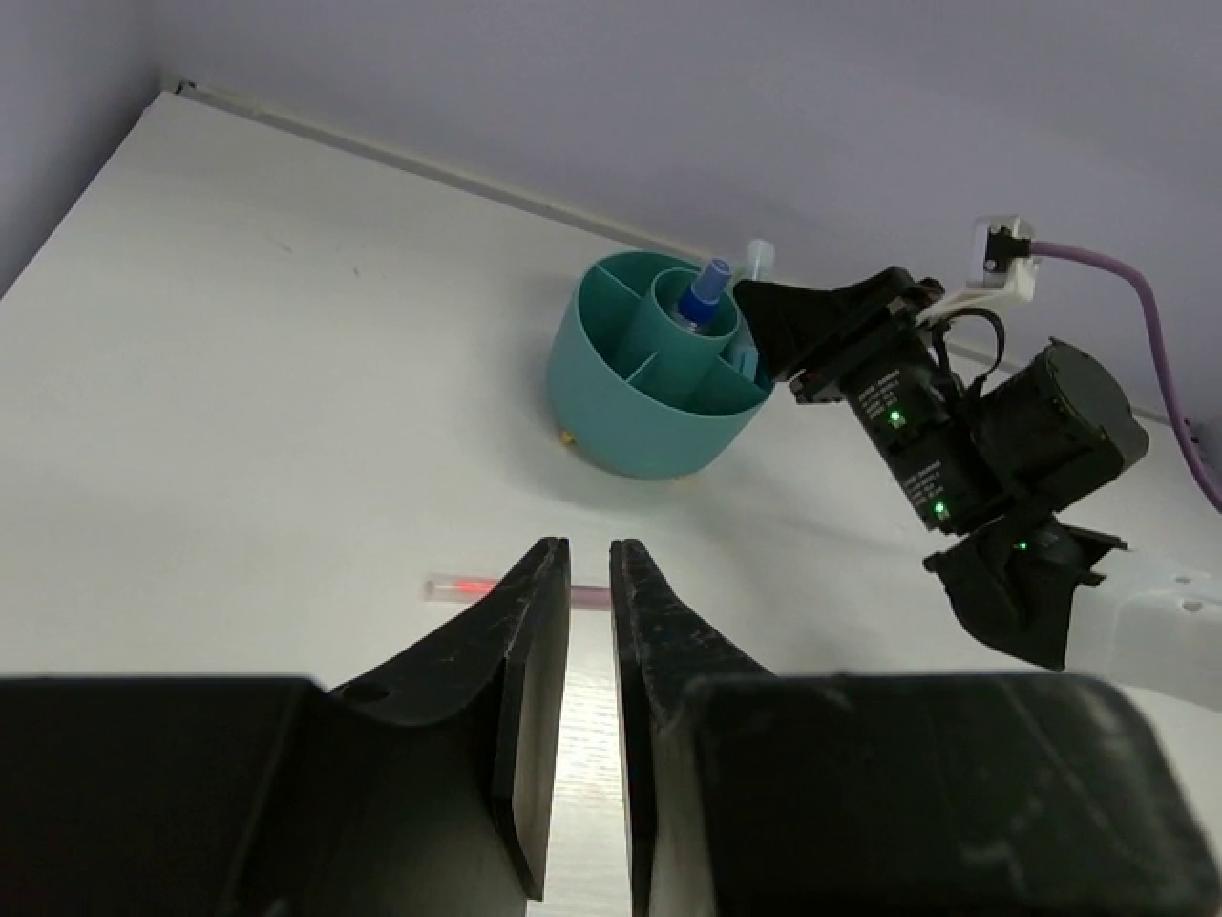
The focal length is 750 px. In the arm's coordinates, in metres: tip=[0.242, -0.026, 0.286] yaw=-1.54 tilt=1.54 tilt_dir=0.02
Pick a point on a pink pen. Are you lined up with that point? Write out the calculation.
Pink pen: at (464, 585)
Where the gripper would land if lowered straight down: (408, 830)
Error right in the image ≈ 0.011 m
Error up in the image ≈ 0.135 m
Image right, in the arm's axes = (cos(yaw), sin(yaw)) = (cos(-1.54), sin(-1.54)) = (0.031, -1.000)
Image up, in the arm's axes = (-sin(yaw), cos(yaw)) = (1.000, 0.031)
Move = error right · image right + error up · image up = 0.011 · (0.031, -1.000) + 0.135 · (1.000, 0.031) = (0.135, -0.007) m
Goal = tip + move = (0.242, -0.026) + (0.135, -0.007) = (0.377, -0.033) m
Length of the move = √(0.135² + (-0.007)²) = 0.135 m
Lined up (within 0.02 m)? 0.135 ≥ 0.02, so no
